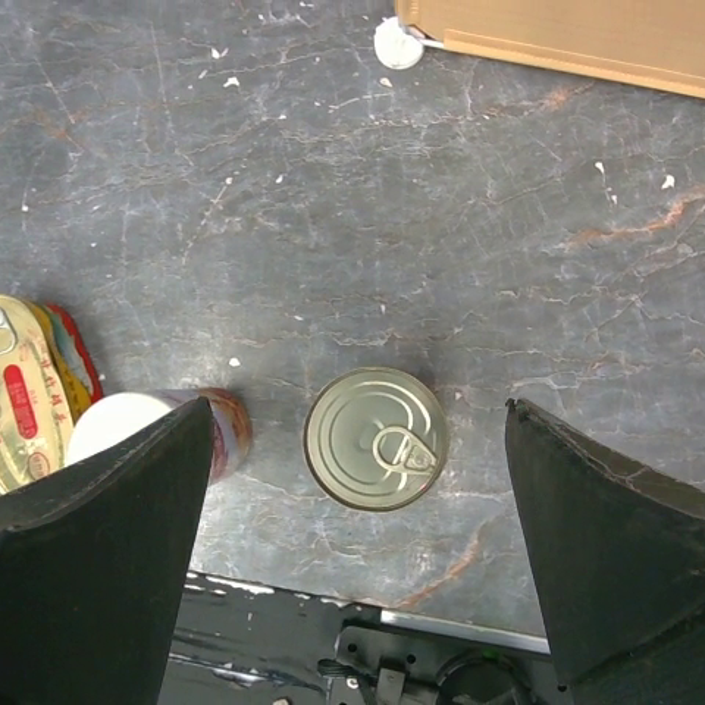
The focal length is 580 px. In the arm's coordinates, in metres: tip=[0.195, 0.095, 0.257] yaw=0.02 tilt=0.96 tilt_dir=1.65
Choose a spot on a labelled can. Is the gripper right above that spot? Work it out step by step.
Labelled can: pixel (375, 425)
Where the gripper would land: (382, 407)
Error right in the picture ≈ -0.003 m
Error up in the picture ≈ -0.009 m
Picture right, in the arm's axes = (cos(yaw), sin(yaw)) = (cos(0.02), sin(0.02)) = (1.000, 0.020)
Picture up, in the arm's axes = (-sin(yaw), cos(yaw)) = (-0.020, 1.000)
Move = error right · picture right + error up · picture up = -0.003 · (1.000, 0.020) + (-0.009) · (-0.020, 1.000) = (-0.003, -0.009) m
New position = tip + move = (0.195, 0.095) + (-0.003, -0.009) = (0.192, 0.086) m
Distance to move = √((-0.003)² + (-0.009)²) = 0.009 m
Lined up (within 0.02 m)? 0.009 < 0.02, so yes
